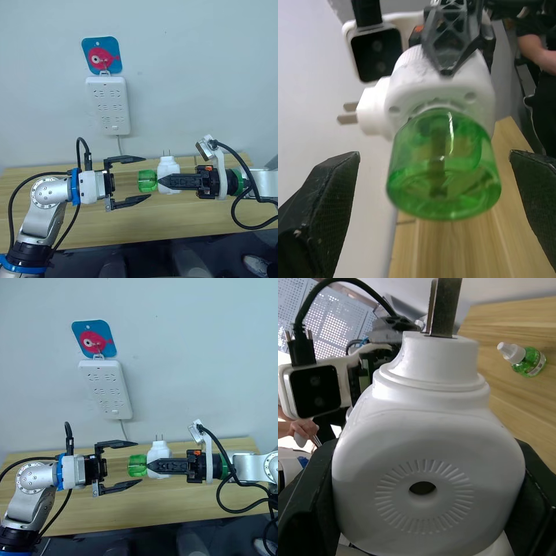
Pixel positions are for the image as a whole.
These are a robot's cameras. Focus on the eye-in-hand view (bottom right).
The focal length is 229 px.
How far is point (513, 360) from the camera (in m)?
0.358
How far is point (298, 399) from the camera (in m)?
0.177
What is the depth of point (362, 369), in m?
0.184
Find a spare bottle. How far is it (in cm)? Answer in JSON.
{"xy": [520, 358], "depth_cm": 35.2}
